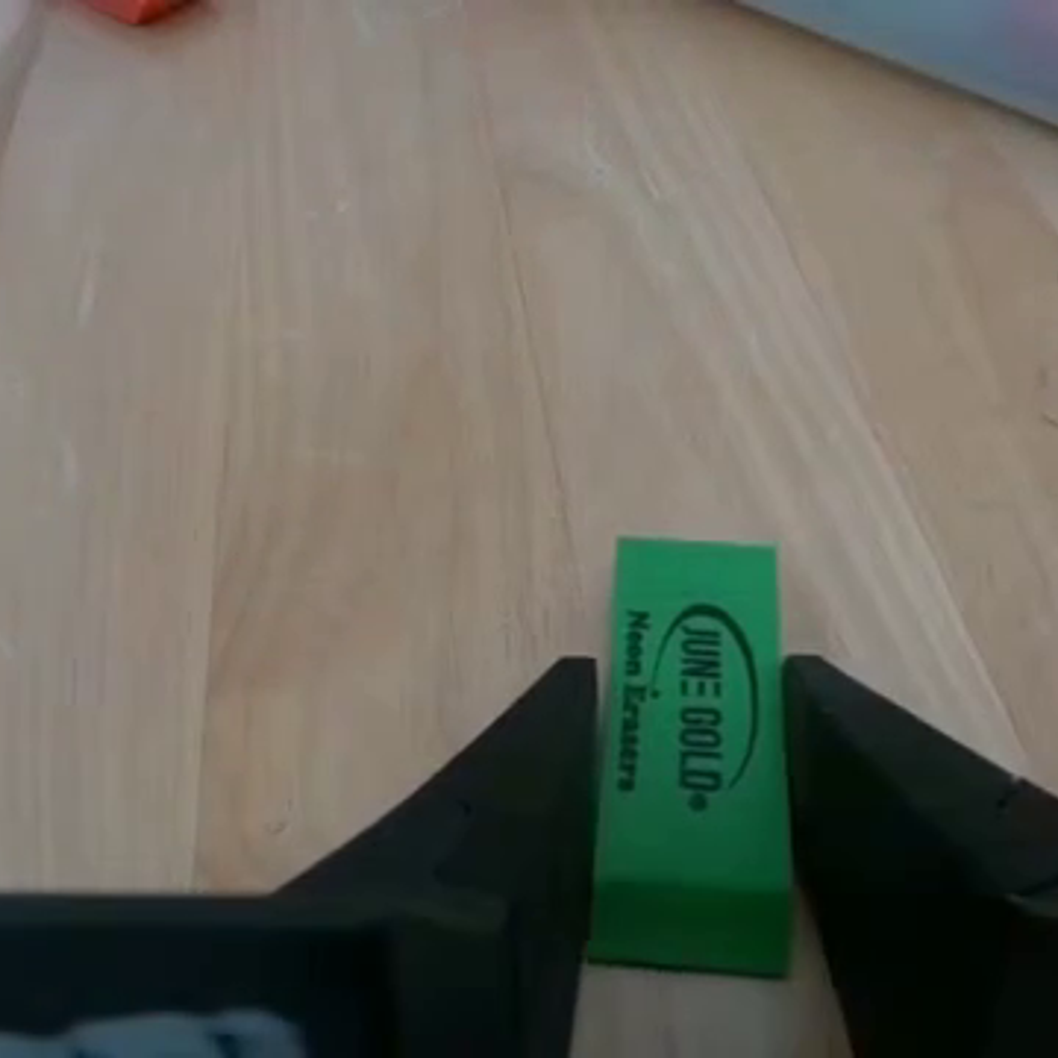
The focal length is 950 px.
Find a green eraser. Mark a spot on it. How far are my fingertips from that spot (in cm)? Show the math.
Where the fingertips would meet: at (685, 696), depth ≈ 10.9 cm
Green eraser: at (695, 747), depth ≈ 9.3 cm
Forward = object depth - fingertip depth = 9.3 - 10.9 = -1.6 cm
Right of the fingertips ≈ 0.0 cm
Down from the fingertips ≈ 0.2 cm
Total distance = √(forward² + right² + down²) = √((-1.6)² + 0.0² + 0.2²) = 1.6 cm
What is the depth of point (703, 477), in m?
0.119
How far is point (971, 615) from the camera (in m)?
0.108
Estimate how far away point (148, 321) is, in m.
0.132
